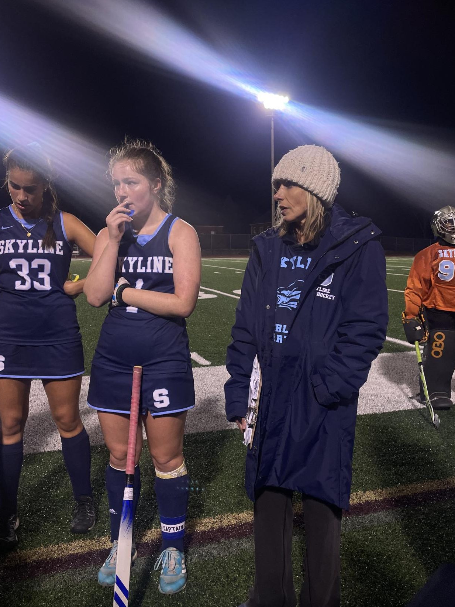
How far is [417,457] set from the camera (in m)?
3.97

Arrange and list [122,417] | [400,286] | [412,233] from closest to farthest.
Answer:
[122,417], [400,286], [412,233]

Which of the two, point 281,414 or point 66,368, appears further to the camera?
point 66,368

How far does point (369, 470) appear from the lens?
374 cm

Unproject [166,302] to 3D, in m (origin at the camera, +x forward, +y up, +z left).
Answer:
(2.27, 0.00, 0.28)

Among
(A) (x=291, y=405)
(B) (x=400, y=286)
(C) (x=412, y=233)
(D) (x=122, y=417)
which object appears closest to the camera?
(A) (x=291, y=405)

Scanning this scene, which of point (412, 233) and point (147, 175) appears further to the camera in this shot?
point (412, 233)

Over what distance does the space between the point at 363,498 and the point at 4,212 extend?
287 cm

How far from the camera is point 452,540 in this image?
2.85 m

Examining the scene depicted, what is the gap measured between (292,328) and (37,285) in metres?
1.55

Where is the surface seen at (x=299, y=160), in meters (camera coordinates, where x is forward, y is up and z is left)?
(2.00, 0.58, -0.29)

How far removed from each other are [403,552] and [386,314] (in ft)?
5.21

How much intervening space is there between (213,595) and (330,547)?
0.75 metres

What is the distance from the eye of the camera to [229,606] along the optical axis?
7.66 feet

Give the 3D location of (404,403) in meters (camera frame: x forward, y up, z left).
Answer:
(5.32, -1.07, -1.90)

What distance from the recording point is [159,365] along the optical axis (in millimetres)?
2351

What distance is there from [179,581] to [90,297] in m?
1.45

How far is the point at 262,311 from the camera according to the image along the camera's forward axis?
6.93 feet

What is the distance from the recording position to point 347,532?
2.96 metres

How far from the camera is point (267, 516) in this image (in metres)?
2.08

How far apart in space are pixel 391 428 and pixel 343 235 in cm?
318

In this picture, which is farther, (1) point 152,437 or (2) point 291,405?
(1) point 152,437

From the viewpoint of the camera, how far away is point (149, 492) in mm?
3469
